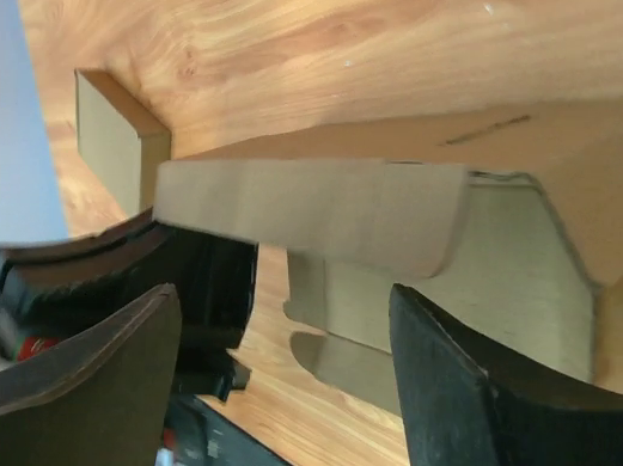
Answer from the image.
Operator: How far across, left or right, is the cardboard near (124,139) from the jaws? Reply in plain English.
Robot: Relative to the jaws, the side-to-side position of the cardboard near (124,139) is 11.4 centimetres left.
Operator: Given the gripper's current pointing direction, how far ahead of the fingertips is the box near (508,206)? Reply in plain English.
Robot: The approach depth from the fingertips to the box near (508,206) is about 4.4 centimetres.
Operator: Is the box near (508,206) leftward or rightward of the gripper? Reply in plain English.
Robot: Measured against the claw, the box near (508,206) lies right.
